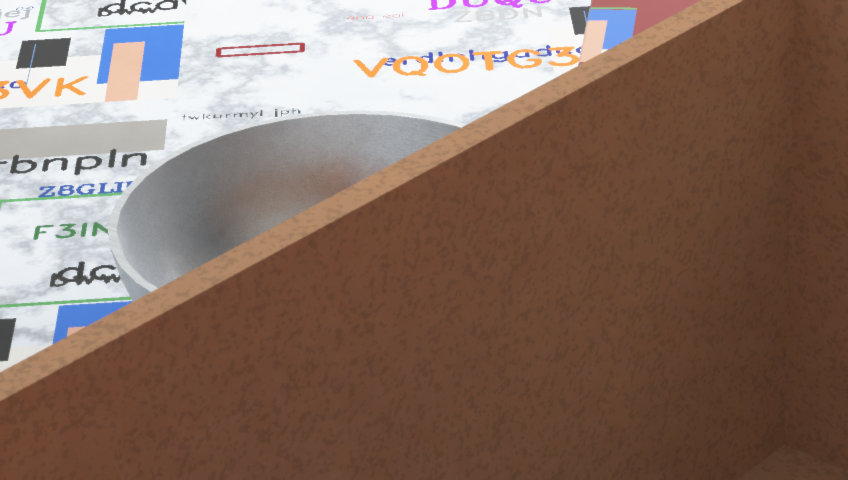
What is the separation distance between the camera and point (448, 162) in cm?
66.4

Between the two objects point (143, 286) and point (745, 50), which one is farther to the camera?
point (143, 286)

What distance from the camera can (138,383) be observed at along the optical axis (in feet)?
1.978

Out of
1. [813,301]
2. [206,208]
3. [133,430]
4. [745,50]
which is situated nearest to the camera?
[133,430]

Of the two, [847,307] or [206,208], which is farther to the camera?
[206,208]

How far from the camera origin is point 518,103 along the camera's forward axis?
27.14 inches

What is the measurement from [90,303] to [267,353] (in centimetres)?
32.3

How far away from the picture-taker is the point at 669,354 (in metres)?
0.770

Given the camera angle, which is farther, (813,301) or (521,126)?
(813,301)

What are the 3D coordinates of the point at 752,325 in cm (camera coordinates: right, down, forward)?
(10.2, 2.7, 80.0)

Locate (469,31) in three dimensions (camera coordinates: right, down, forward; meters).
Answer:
(0.020, -0.092, 1.139)

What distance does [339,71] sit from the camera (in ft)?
3.640

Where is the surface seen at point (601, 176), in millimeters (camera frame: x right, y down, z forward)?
(49, -18, 716)

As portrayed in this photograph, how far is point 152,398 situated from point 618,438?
199 millimetres

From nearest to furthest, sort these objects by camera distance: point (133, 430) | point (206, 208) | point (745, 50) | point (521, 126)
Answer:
point (133, 430), point (521, 126), point (745, 50), point (206, 208)

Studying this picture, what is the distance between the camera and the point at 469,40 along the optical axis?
113.1 cm

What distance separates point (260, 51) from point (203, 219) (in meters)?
0.220

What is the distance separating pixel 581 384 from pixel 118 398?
0.183 meters

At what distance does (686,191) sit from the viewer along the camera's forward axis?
0.750 m

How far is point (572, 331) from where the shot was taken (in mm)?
729

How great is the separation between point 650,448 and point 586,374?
50 millimetres

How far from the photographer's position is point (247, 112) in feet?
3.540

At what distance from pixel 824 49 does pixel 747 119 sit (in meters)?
0.031
